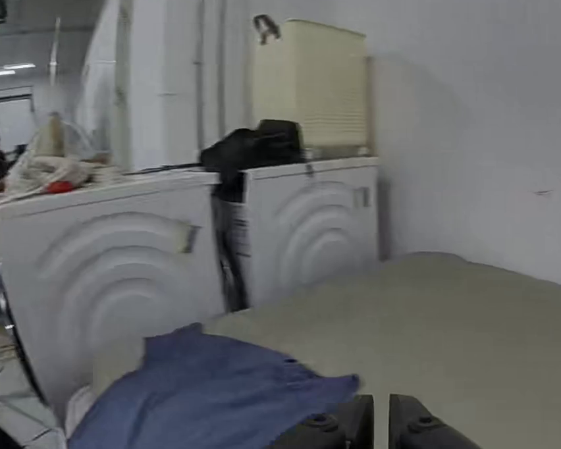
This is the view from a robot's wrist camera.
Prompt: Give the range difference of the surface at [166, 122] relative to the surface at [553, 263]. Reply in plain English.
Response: The additional distance from the camera to the surface at [166, 122], beyond the surface at [553, 263], is 32.9 inches.

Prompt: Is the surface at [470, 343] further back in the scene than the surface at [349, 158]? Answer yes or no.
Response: No.

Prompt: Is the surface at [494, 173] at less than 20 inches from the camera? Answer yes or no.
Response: No.

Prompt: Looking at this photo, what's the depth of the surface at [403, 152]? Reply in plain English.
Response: Along the camera's viewing axis, the surface at [403, 152] is 53.8 inches out.

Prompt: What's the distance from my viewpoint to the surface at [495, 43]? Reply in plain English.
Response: The surface at [495, 43] appears at a camera distance of 38.3 inches.

